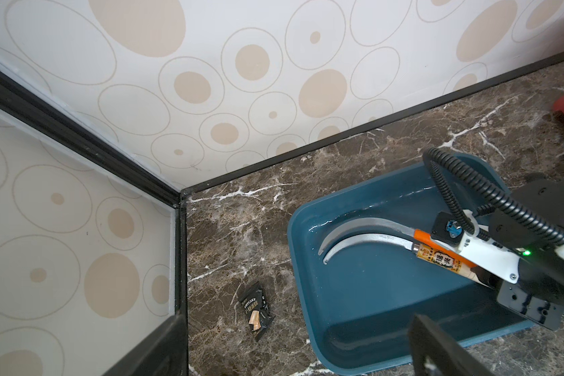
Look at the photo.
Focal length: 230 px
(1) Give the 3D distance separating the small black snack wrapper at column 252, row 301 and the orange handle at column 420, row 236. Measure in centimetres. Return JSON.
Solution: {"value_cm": 30.9}
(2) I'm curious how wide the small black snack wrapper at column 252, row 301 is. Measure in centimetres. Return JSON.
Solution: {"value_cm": 4.3}
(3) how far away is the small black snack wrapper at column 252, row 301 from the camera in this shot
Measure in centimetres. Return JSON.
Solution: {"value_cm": 41.1}
